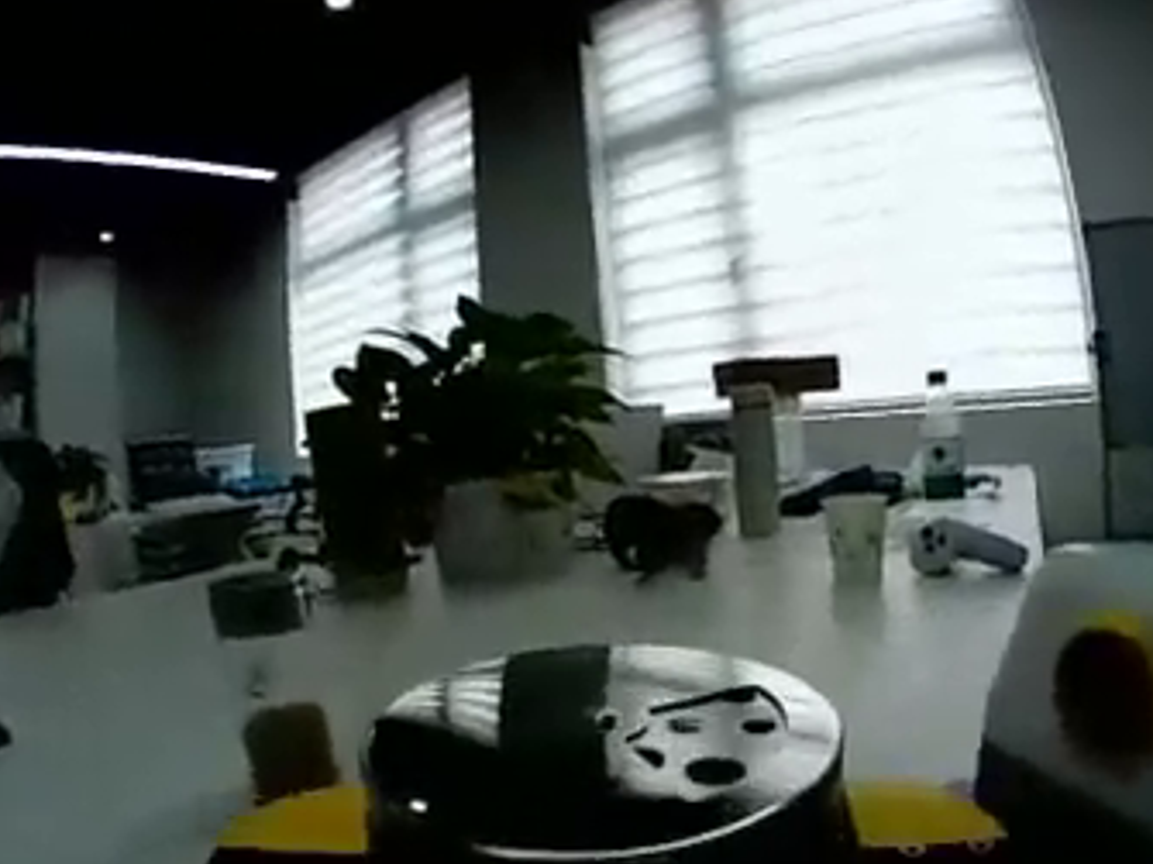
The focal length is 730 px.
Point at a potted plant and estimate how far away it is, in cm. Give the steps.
Position in the image: (483, 411)
Edges: (454, 330), (560, 565)
Size in the image = √((560 − 454)² + (565 − 330)²) = 258 px
Actual size ≈ 33.3 cm
Distance = focal length × actual size ÷ size in the image = 730 × 33.3 ÷ 258 = 94.2 cm
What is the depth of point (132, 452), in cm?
262.3
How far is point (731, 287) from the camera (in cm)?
242.9
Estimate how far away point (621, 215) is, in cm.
264.7
